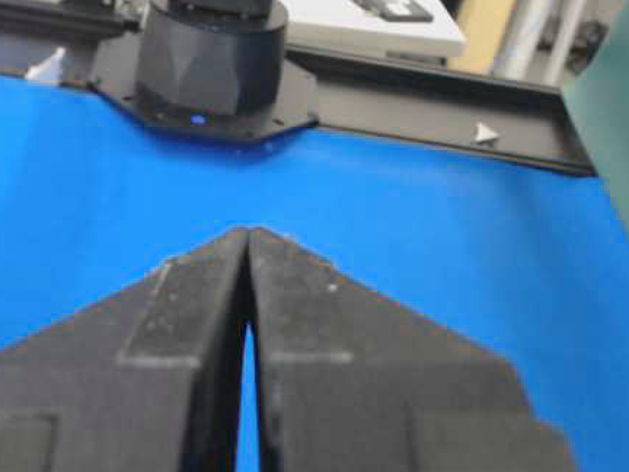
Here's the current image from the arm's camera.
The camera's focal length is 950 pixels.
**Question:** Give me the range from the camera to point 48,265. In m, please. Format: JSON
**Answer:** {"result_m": 0.603}

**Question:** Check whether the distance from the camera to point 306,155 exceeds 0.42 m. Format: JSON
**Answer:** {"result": true}

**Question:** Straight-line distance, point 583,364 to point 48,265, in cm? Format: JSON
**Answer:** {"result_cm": 35.9}

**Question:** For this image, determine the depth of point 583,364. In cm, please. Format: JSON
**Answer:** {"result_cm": 64.7}

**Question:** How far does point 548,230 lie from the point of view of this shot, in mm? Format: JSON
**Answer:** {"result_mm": 784}

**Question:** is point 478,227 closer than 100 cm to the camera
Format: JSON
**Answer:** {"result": true}

